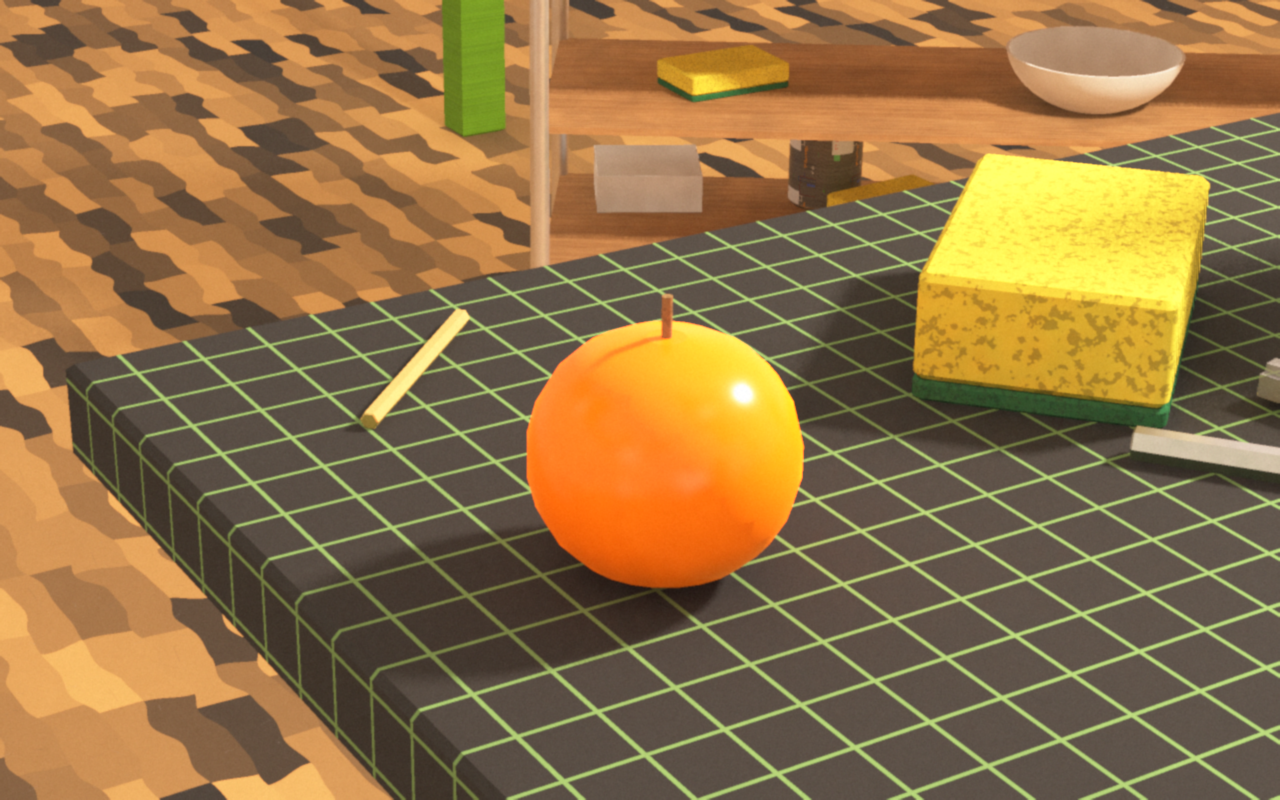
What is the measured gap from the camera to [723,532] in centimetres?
56.6

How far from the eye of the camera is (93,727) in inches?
86.32

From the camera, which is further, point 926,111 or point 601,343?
point 926,111

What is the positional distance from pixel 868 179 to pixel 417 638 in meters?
2.989

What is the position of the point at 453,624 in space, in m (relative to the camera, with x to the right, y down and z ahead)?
(-0.043, 0.051, 0.577)

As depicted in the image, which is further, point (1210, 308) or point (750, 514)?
point (1210, 308)

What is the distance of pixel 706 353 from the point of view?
1.881 ft

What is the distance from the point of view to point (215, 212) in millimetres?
3361

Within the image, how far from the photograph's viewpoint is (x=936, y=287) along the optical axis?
0.677m

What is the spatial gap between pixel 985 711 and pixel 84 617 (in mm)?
1923

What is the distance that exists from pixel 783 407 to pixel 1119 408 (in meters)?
0.138

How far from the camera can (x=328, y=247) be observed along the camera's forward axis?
3.249 meters

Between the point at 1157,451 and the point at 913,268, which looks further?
the point at 913,268

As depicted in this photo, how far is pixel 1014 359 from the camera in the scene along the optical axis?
680mm

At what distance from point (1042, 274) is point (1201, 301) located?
103 mm

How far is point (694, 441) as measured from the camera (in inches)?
22.03

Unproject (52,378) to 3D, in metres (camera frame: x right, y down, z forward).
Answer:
(-0.669, -0.024, 2.864)

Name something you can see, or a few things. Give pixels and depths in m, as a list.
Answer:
- sponge (1062, 291): 0.669 m
